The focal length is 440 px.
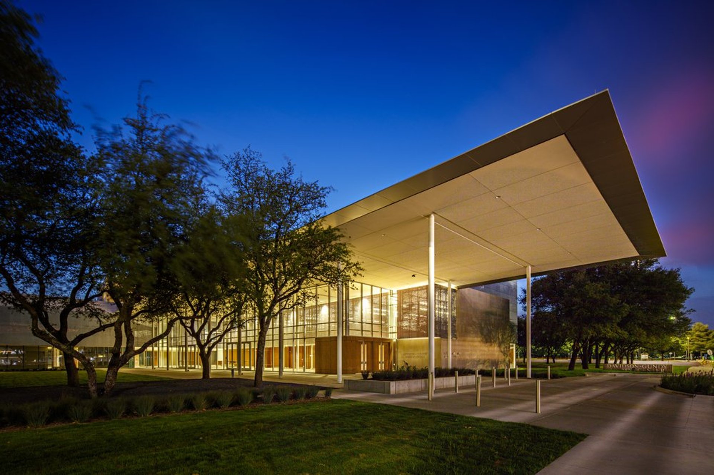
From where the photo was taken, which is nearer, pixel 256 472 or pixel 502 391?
pixel 256 472

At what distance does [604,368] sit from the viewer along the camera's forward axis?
46812mm

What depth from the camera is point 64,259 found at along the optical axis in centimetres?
1296

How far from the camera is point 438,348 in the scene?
3725 cm

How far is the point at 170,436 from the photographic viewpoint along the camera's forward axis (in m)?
9.02

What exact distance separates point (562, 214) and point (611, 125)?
27.6ft

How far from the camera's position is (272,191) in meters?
17.6

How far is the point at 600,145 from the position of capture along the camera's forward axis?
13641 mm

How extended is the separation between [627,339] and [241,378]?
1506 inches

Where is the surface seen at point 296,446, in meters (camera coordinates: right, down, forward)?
(-1.15, 3.97, 8.35)

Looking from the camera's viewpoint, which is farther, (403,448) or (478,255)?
(478,255)

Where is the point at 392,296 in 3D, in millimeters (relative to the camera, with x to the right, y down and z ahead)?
(3161, 5268, 39531)

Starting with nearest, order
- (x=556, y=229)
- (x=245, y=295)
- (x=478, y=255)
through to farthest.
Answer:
(x=245, y=295) < (x=556, y=229) < (x=478, y=255)

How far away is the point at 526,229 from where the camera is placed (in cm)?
2288

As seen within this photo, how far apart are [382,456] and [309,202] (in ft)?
39.5

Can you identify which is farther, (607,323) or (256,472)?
(607,323)

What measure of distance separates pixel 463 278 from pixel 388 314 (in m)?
7.20

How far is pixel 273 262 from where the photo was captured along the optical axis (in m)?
17.1

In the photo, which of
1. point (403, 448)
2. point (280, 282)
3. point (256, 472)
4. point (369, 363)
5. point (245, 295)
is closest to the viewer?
point (256, 472)

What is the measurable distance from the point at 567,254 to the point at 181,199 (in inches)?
1011

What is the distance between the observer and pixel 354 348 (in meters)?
33.7

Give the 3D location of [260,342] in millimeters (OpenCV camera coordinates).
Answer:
(-4014, 4370, 18281)

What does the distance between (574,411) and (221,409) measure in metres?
10.9
